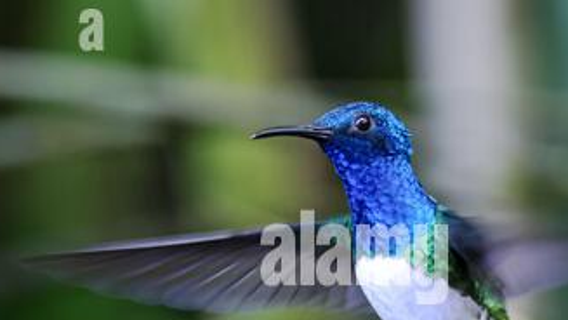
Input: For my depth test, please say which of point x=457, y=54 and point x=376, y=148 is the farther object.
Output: Point x=457, y=54
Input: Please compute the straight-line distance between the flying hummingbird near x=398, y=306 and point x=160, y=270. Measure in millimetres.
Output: About 54 mm
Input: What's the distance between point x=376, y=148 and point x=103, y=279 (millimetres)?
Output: About 67 mm
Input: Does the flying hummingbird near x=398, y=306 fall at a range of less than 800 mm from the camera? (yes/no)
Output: Yes
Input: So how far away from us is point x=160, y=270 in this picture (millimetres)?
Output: About 416 mm
